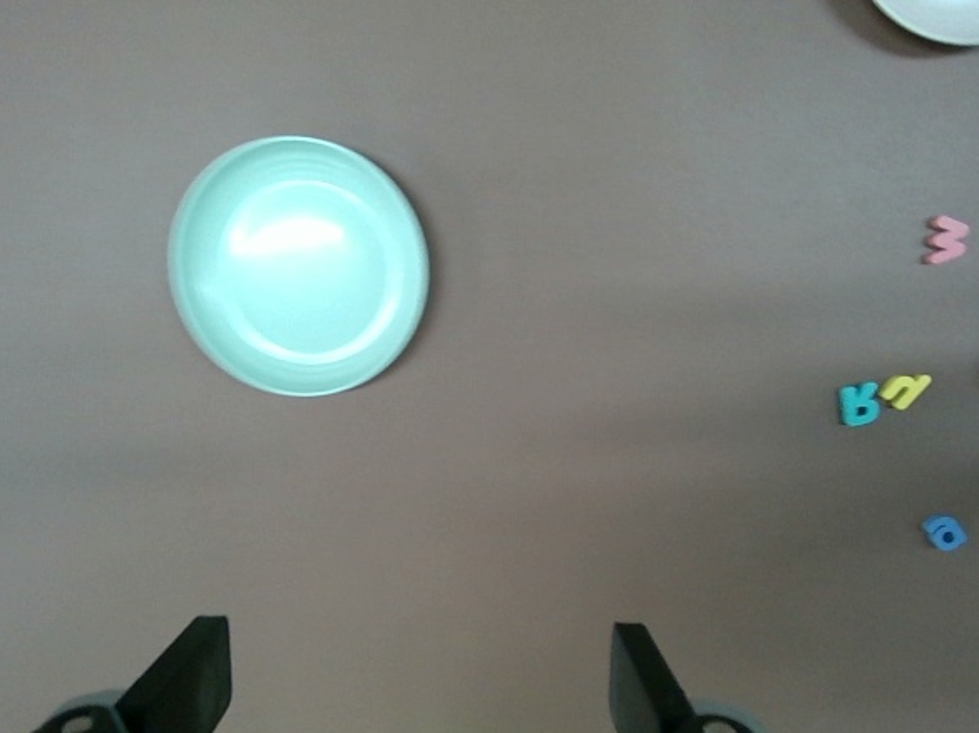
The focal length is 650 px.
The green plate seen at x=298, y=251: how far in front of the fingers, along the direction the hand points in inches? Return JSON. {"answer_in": 14.7}
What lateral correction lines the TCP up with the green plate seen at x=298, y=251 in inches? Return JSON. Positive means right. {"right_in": -4.8}
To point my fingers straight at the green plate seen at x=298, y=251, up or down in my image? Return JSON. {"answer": "up"}
